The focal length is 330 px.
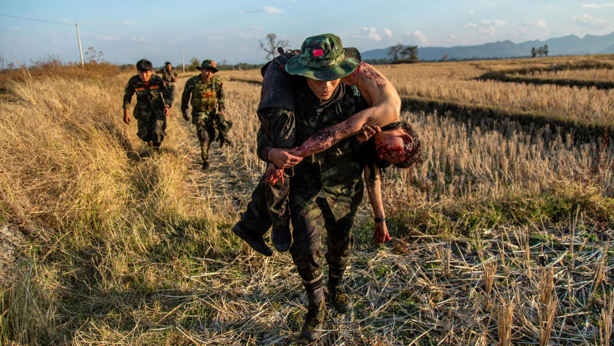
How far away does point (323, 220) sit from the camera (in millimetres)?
2402

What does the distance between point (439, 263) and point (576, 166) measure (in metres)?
2.99

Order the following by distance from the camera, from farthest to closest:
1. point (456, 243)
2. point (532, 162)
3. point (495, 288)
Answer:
point (532, 162)
point (456, 243)
point (495, 288)

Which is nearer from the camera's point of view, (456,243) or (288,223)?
(288,223)

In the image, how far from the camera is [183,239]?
363 cm

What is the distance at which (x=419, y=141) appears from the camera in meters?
2.15

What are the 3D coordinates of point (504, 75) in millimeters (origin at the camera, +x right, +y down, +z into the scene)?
(10501, -5140, 17656)

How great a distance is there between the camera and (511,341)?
7.65 ft

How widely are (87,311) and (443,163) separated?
5.21 metres

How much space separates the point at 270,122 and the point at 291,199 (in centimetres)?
59

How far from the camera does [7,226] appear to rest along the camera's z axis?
137 inches

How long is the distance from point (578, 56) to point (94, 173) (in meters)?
41.5

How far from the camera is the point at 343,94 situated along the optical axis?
2205 mm

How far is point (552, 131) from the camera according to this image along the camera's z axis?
6637 millimetres

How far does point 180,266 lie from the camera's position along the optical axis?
320 cm

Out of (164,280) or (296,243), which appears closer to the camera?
(296,243)

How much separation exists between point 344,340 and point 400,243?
51.9 inches

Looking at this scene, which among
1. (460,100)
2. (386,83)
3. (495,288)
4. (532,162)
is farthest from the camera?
(460,100)

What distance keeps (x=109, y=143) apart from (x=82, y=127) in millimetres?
550

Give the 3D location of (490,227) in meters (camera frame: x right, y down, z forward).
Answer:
(2.05, 0.61, 3.73)

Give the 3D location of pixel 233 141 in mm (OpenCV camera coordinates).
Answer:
(-1822, -765, 8211)

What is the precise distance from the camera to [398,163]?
2.15 metres

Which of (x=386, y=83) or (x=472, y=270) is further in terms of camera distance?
(x=472, y=270)
